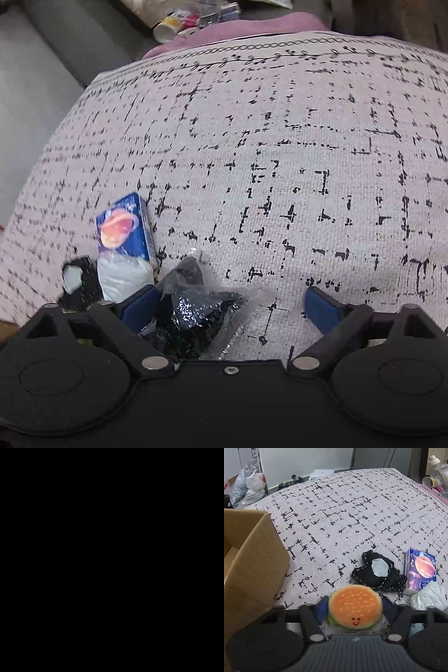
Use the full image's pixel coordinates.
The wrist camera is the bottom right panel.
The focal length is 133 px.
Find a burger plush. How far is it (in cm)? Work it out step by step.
Location: (354, 606)
Opposite edges: (328, 607), (382, 607)
Apparent size = 382 − 328 = 54 px
Actual size ≈ 5.0 cm
Depth = focal length × actual size / apparent size = 133 × 5.0 / 54 = 12.3 cm
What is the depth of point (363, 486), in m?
0.28
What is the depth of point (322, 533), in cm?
20.3
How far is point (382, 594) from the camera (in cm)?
16.9
